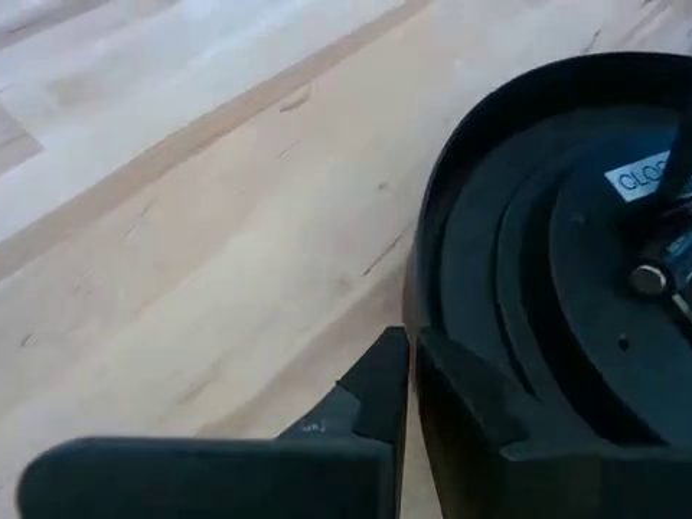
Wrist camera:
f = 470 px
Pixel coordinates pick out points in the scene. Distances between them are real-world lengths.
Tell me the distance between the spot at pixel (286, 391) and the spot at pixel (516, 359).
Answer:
Somewhere around 74 mm.
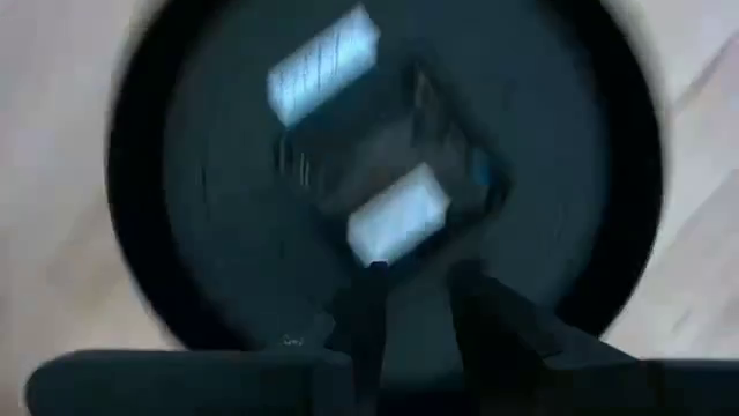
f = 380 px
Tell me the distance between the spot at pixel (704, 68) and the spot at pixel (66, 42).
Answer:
Somewhere around 308 mm.
